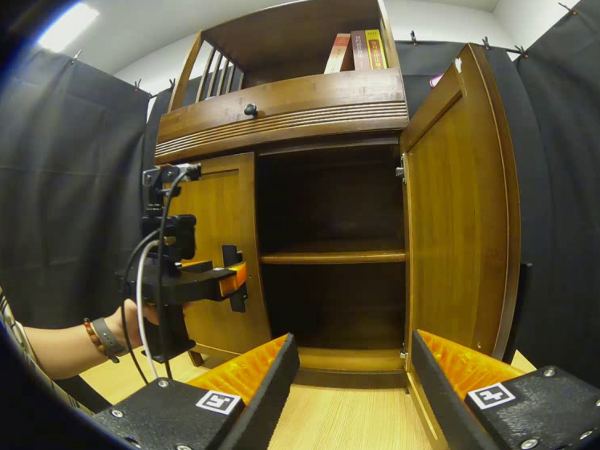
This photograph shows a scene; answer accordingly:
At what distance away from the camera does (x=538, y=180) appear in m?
0.627

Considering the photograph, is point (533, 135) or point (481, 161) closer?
point (481, 161)

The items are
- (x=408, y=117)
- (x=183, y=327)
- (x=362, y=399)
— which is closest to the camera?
(x=183, y=327)

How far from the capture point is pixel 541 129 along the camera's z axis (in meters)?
0.604

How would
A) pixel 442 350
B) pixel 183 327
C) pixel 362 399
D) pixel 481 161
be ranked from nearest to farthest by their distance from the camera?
pixel 442 350 < pixel 481 161 < pixel 183 327 < pixel 362 399

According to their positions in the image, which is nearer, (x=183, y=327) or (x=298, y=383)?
(x=183, y=327)

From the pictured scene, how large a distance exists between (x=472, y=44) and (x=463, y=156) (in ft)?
0.340

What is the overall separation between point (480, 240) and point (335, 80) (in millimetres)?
417

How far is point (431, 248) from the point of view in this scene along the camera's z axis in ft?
0.894

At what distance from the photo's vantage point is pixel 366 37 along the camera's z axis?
0.518 metres

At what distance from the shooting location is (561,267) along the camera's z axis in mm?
569

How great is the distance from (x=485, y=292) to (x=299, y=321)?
72.5 cm

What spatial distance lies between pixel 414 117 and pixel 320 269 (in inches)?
26.83

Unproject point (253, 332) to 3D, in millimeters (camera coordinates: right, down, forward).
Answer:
(-106, 258, 501)

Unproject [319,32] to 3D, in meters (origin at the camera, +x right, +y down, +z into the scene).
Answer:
(0.027, -0.710, 0.615)

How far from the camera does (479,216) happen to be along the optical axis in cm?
14.7

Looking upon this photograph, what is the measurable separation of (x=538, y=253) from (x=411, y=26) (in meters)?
1.298

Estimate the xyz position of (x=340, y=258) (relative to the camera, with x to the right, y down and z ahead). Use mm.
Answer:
(71, 68, 448)

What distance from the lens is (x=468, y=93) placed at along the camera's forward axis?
0.127 meters

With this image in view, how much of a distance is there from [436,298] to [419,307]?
0.087 m

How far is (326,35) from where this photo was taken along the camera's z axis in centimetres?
63.2

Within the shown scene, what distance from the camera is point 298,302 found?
0.898 m

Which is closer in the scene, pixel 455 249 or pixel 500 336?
pixel 500 336
